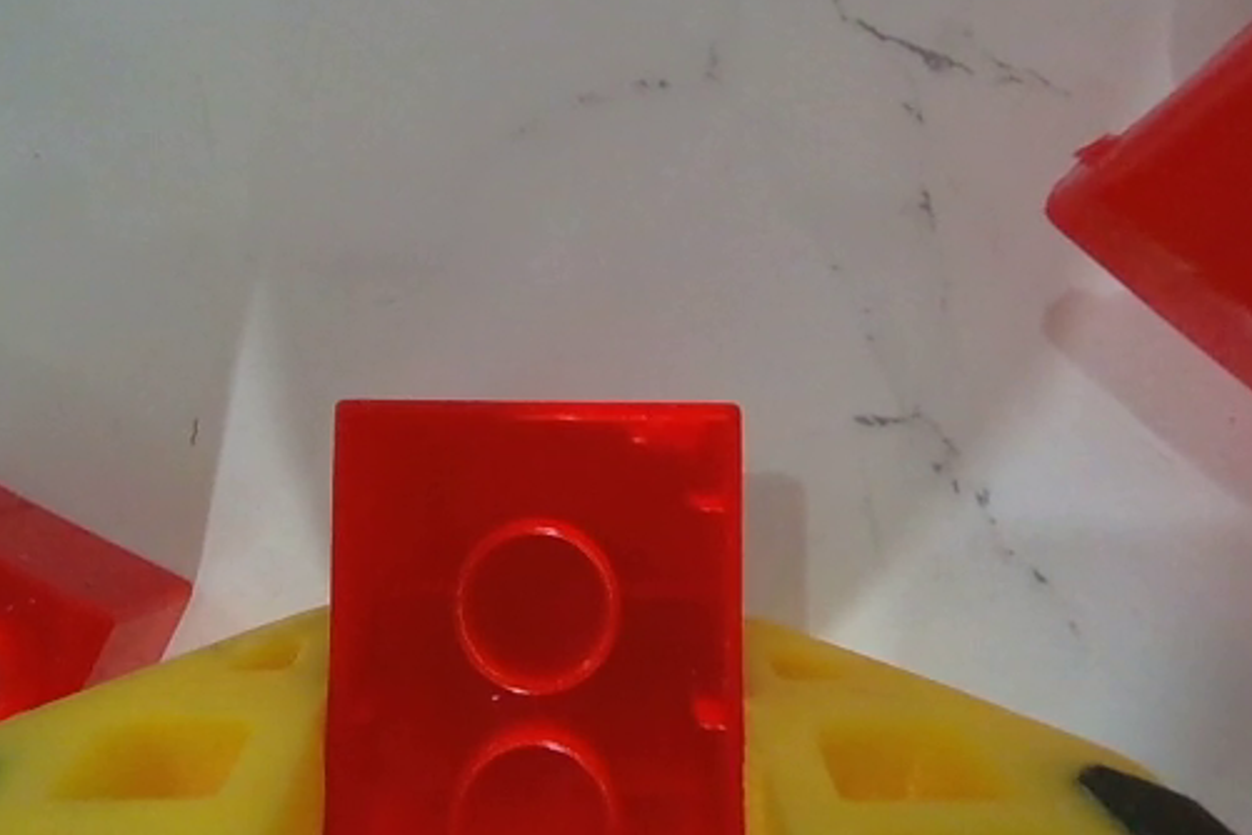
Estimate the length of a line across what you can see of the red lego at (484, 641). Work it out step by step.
True size ~ 3.0 cm
Edges: (331, 641), (740, 641)
Size in the image = 740 - 331 = 409 px
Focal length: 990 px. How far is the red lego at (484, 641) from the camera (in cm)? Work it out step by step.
Depth = focal length * true size / size in the image = 990 * 3.0 / 409 = 7.3 cm
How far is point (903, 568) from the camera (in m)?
0.097
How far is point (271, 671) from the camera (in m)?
0.078
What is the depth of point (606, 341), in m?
0.101
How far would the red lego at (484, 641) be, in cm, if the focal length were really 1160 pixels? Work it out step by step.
Depth = focal length * true size / size in the image = 1160 * 3.0 / 409 = 8.5 cm
